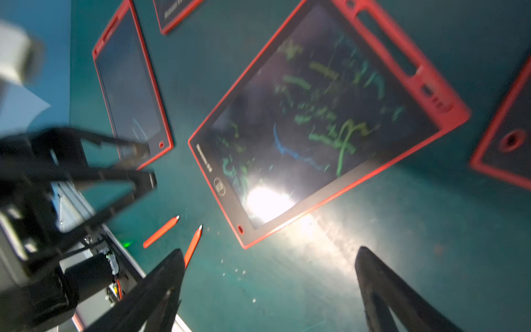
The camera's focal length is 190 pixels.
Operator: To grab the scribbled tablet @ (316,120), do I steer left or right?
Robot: right
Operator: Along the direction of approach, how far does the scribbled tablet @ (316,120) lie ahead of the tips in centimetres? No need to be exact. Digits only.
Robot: 10
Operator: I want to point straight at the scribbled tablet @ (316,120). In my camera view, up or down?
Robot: up
